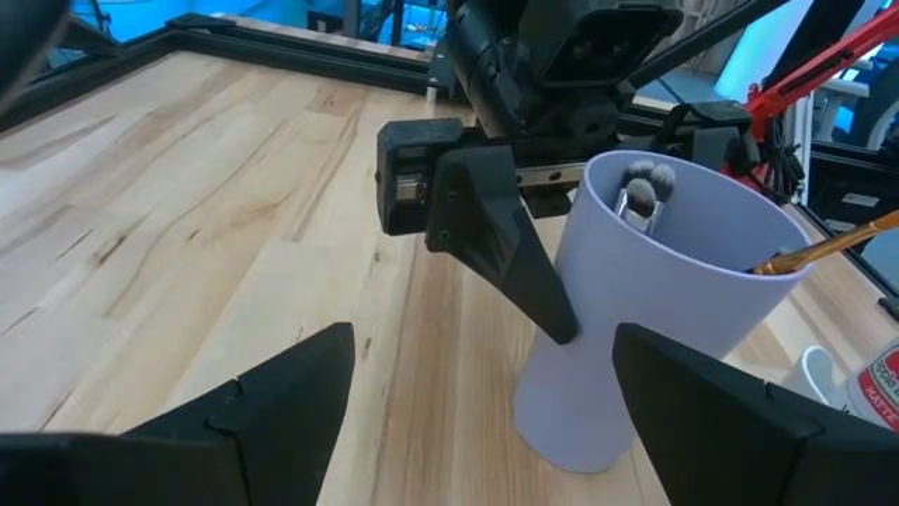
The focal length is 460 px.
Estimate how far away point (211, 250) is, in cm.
28.6
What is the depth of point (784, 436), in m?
0.061
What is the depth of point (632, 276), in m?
0.137
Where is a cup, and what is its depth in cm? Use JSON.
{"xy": [666, 281], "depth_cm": 13.1}
